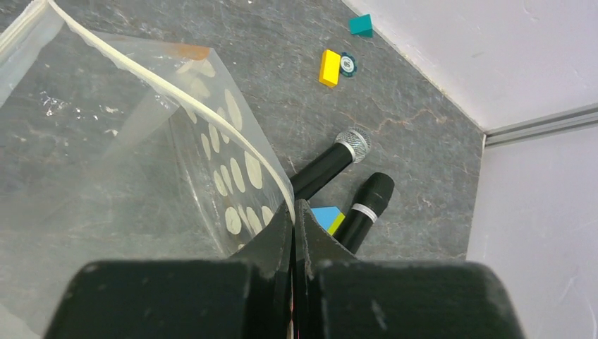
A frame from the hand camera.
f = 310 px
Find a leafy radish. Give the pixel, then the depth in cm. Not in frame.
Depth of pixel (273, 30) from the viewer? 42.4 centimeters.
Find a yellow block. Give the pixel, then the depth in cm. (328, 68), 44.7 centimeters
